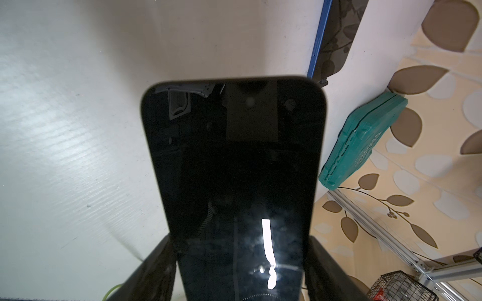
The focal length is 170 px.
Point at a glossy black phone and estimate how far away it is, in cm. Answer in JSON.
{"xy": [235, 134], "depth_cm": 7.0}
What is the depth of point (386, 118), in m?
0.381
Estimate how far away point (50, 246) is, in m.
0.143
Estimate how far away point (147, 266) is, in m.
0.071
